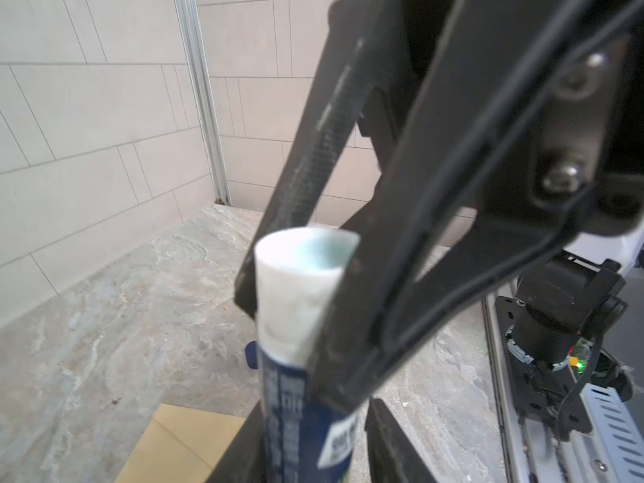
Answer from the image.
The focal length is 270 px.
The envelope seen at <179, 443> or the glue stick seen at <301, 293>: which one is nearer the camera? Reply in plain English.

In the comparison between the envelope seen at <179, 443> and the glue stick seen at <301, 293>, the closer to the camera is the glue stick.

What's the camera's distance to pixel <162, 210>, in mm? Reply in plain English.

Pixel <162, 210> has a depth from the camera of 689 mm.

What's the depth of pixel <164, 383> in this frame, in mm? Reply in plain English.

The distance from the camera to pixel <164, 383> is 339 mm.

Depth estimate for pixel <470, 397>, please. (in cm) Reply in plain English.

Relative to the camera, pixel <470, 397> sits at a depth of 32.8 cm.

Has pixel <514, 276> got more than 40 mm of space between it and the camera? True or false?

True

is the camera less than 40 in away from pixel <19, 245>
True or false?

True

